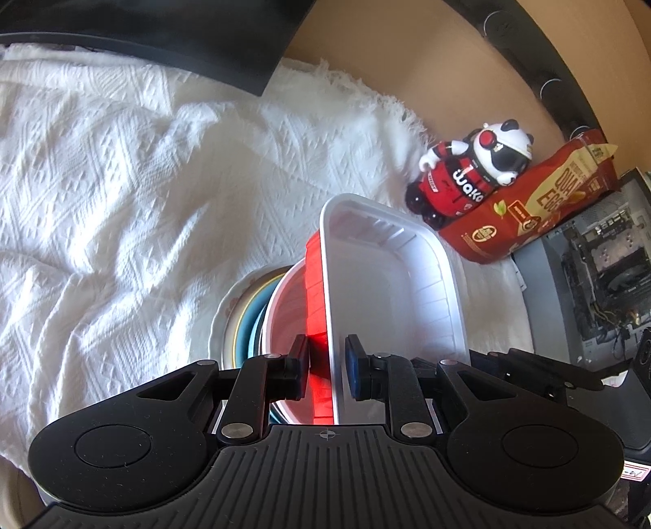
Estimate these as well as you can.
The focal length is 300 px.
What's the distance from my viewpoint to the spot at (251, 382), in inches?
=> 3.2
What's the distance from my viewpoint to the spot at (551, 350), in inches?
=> 18.6
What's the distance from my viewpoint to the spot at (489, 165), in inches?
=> 14.9
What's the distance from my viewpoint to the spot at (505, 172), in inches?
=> 14.6
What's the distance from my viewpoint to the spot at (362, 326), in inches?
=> 7.0
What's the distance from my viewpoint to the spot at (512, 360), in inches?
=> 7.0
